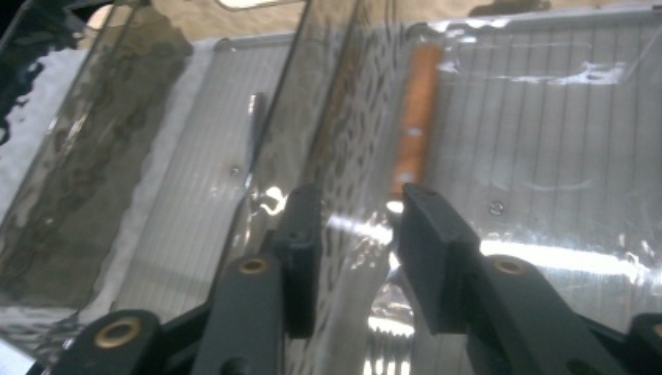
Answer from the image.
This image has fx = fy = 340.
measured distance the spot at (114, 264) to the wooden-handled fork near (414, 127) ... 24.3 cm
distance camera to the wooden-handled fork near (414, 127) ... 20.3 cm
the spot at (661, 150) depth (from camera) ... 16.1 cm
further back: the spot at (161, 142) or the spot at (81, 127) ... The spot at (161, 142)
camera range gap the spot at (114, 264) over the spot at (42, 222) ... 5.0 cm
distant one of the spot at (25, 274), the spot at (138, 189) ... The spot at (138, 189)
